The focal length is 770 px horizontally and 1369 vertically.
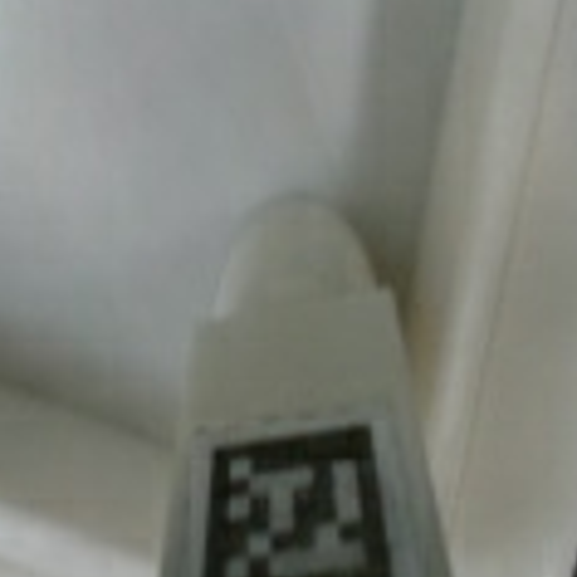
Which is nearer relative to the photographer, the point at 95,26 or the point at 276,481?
the point at 276,481

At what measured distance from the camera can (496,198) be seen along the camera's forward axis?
0.116m

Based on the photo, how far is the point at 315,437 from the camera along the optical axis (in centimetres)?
9.5

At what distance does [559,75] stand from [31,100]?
8.9cm

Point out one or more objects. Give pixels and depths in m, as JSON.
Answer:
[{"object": "held leg", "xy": [300, 530], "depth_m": 0.085}]

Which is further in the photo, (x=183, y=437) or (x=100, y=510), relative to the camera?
(x=100, y=510)

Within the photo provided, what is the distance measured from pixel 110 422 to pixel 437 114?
70 mm

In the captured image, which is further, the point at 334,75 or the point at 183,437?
the point at 334,75

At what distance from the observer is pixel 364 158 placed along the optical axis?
0.461 feet

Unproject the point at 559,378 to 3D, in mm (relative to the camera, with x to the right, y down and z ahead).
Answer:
(41, 8, 121)

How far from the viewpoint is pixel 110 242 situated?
14.4 cm

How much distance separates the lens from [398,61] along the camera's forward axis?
0.137m

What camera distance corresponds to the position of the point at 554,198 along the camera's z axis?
0.116m

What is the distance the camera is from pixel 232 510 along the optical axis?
8.8cm

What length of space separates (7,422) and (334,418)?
74 millimetres

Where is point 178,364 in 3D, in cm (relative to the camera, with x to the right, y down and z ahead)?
(-2.1, 0.8, 14.8)

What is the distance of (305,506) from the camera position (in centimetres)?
8.7

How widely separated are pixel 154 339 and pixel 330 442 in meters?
0.062
